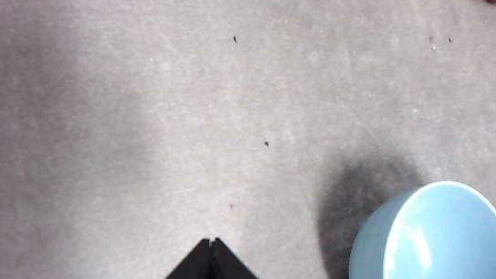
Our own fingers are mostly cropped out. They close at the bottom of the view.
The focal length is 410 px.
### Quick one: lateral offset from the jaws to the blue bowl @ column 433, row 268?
Right: 6.6 inches

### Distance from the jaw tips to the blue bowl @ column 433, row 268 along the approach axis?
6.5 inches

